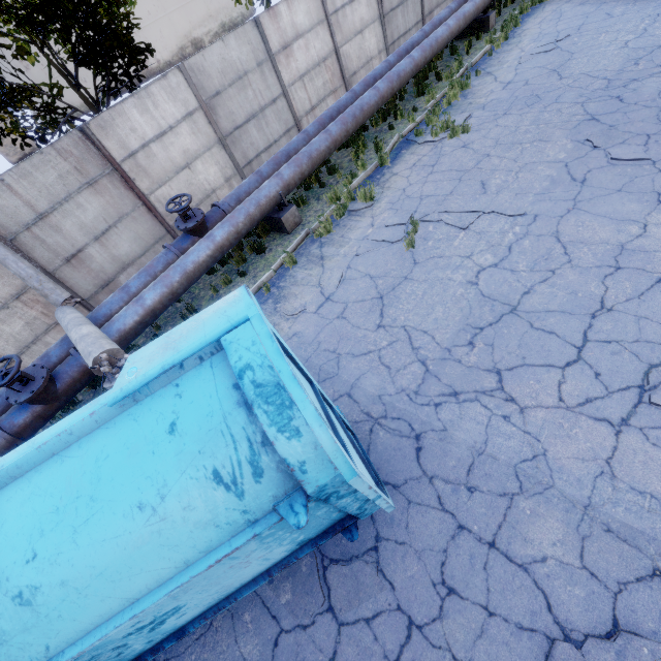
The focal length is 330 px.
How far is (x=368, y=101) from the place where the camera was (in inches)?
370

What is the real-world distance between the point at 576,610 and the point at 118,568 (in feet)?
12.4

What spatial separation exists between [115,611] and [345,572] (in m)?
2.25

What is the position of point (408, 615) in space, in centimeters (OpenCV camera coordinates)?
(78, 284, 329)

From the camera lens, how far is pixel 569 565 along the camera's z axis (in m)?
3.12

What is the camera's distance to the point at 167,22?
5744cm

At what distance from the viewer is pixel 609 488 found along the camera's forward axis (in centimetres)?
336

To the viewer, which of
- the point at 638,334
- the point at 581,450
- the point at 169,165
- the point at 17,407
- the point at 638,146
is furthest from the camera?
the point at 169,165

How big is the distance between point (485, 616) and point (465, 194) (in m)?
7.07

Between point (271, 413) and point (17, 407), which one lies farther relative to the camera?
point (17, 407)

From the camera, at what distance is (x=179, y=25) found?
192ft

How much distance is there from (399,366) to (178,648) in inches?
171

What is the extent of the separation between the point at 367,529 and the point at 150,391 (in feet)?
9.62

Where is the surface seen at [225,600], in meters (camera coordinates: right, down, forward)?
(-1.05, 2.71, 3.32)

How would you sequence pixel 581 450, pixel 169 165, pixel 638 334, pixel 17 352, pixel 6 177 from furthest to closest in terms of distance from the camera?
pixel 169 165 > pixel 17 352 > pixel 6 177 > pixel 638 334 > pixel 581 450

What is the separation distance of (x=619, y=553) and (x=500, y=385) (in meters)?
1.92

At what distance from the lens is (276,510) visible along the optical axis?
235 centimetres

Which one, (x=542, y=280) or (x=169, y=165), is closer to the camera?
(x=542, y=280)

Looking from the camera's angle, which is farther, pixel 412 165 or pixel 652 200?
pixel 412 165

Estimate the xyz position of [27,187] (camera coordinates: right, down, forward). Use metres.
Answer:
(-6.42, -3.03, 7.00)

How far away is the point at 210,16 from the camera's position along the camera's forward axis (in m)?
61.2

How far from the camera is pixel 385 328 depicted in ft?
18.5

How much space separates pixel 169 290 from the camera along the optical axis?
684cm
